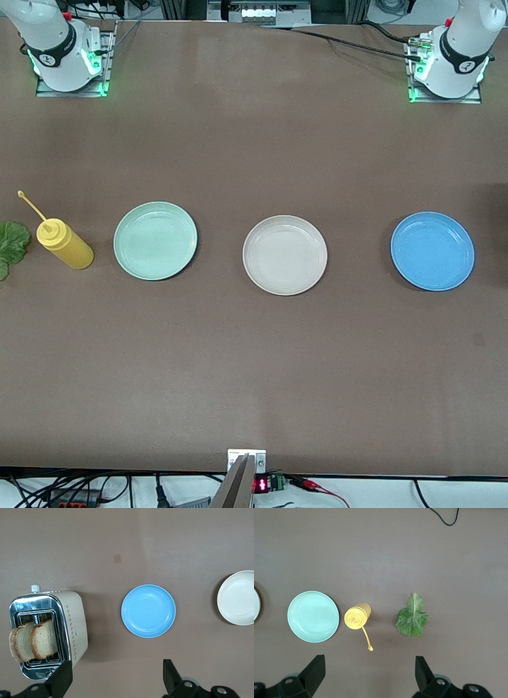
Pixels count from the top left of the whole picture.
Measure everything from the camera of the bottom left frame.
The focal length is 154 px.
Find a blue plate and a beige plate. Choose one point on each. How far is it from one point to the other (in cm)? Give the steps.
Blue plate: at (148, 611), depth ≈ 57.9 cm
Beige plate: at (238, 598), depth ≈ 55.9 cm
Gap across the image ≈ 32.9 cm
Depth gap = 57.9 - 55.9 = 2.0 cm
Distance = √(gap across the image² + depth gap²) = √(32.9² + 2.0²) = 33.0 cm
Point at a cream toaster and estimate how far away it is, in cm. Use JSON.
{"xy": [73, 622], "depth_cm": 46.9}
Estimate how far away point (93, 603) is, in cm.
58.8
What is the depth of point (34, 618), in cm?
41.5
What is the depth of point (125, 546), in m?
0.559
